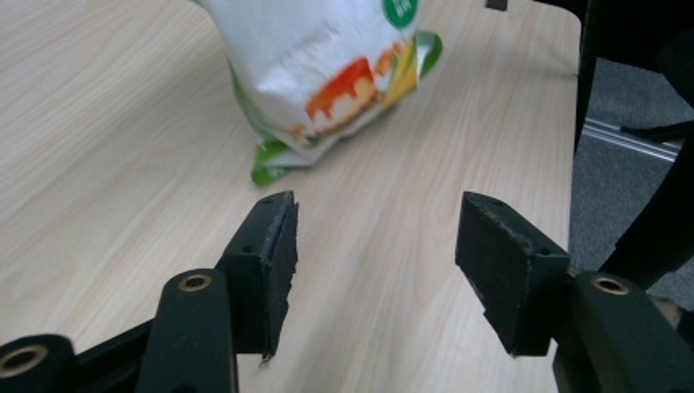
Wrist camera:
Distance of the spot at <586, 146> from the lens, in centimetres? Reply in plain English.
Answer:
From where the picture was taken, the spot at <586, 146> is about 106.5 cm away.
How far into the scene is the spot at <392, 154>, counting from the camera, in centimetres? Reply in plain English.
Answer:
The depth of the spot at <392, 154> is 23.2 cm.
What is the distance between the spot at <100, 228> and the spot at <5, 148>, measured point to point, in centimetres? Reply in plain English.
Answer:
The actual distance between the spot at <100, 228> and the spot at <5, 148> is close to 9.5 cm.
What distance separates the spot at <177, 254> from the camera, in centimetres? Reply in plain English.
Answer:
The distance from the camera to the spot at <177, 254> is 18.6 cm.
